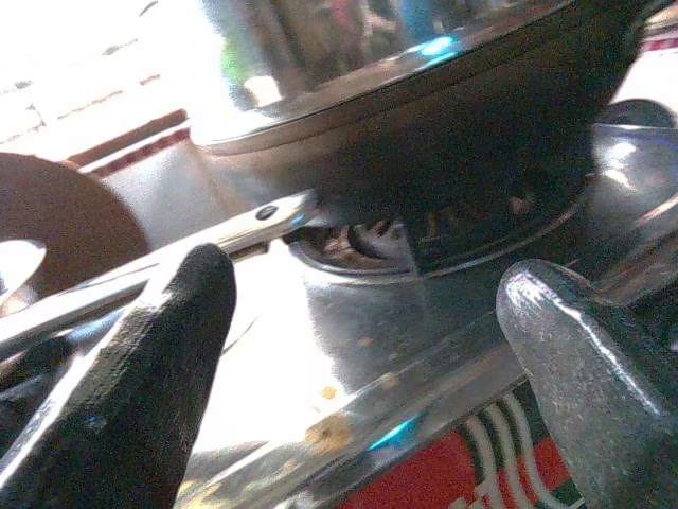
Checking: how far is the wok at (455, 139) from my camera right now?
Answer:
191 mm
What's the distance from my viewpoint to point (540, 120)?
Answer:
199 mm
How far does the camera sit from point (137, 211)?
Answer:
548 mm
